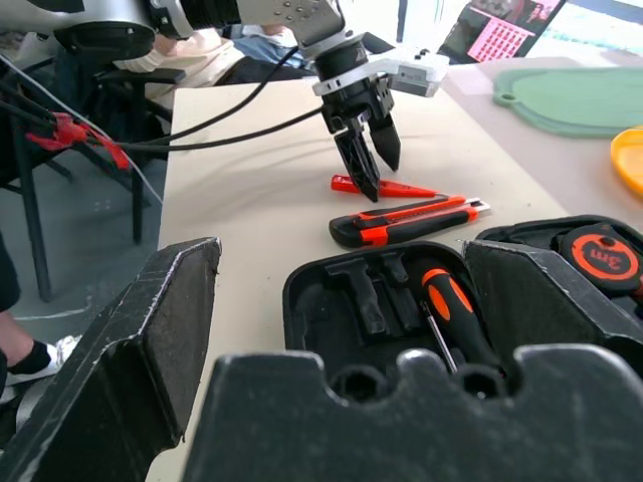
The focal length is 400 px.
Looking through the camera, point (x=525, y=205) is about 15 inches away.
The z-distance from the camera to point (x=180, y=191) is 16 inches.
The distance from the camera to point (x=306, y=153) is 18 inches.
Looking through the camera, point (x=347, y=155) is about 15 inches away.
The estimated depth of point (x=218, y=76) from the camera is 42 inches.
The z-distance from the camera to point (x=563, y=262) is 3 inches.
